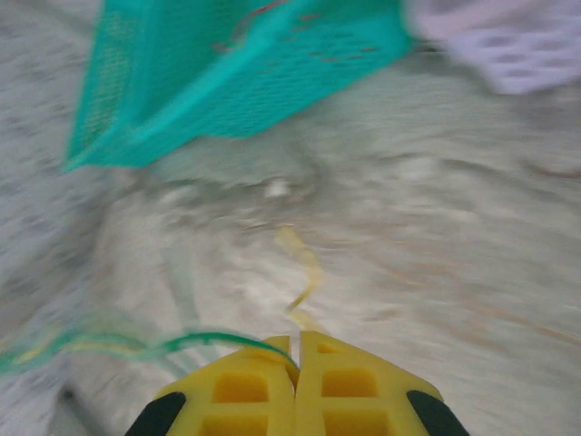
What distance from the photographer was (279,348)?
0.084 metres

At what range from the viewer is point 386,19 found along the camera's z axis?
0.203 metres

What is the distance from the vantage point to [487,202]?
0.609ft

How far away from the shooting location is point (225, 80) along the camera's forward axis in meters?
0.210

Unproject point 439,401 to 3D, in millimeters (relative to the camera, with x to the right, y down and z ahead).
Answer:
(25, 31, 60)

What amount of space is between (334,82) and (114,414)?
48.9 centimetres

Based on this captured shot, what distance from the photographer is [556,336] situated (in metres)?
0.153

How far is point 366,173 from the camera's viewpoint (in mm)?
248

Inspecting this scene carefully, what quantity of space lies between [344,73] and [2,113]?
0.699 meters

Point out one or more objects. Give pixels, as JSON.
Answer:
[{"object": "green strand", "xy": [182, 344]}]

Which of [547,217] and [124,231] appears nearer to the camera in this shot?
[547,217]

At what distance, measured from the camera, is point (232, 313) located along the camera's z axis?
0.324 m

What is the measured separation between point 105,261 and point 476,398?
61.6cm

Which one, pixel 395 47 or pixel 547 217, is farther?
pixel 395 47

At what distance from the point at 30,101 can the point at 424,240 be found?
781 millimetres

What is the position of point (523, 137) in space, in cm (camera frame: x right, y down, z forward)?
(11.8, -4.1, 17.9)

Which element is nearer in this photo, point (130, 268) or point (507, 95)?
point (507, 95)

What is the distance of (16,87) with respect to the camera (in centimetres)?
66.0
